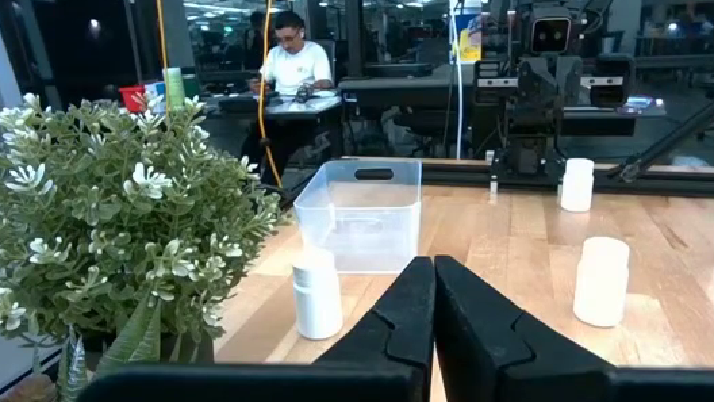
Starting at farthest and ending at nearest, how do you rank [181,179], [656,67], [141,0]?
1. [141,0]
2. [656,67]
3. [181,179]

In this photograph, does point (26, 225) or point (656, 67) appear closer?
point (26, 225)

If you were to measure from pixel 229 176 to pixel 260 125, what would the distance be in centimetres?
201.8

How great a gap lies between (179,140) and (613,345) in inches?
14.17

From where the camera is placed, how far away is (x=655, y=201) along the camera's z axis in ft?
2.057

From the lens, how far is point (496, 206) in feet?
2.129

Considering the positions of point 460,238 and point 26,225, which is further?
point 460,238

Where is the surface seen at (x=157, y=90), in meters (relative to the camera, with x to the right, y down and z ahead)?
(-1.095, -0.611, 2.471)

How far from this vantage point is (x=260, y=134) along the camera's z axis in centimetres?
233.1

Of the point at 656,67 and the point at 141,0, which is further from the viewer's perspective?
the point at 141,0

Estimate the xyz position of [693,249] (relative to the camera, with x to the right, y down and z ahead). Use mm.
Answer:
(391, 57, 482)

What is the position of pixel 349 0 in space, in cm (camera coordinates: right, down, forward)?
(-1.7, -47.1, 102.9)

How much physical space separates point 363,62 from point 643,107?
662mm

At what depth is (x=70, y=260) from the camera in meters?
0.226

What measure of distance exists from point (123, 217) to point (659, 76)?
2.832 metres

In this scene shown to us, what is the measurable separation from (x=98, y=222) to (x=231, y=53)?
3.171m

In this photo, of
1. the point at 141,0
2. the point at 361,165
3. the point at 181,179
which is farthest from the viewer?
the point at 141,0

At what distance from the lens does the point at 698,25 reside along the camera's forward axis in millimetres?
2215

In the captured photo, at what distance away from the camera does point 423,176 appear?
0.779 metres

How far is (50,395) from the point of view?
0.672 ft

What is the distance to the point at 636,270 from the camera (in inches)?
17.76

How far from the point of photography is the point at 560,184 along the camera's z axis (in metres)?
0.641

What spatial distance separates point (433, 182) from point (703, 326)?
465 millimetres
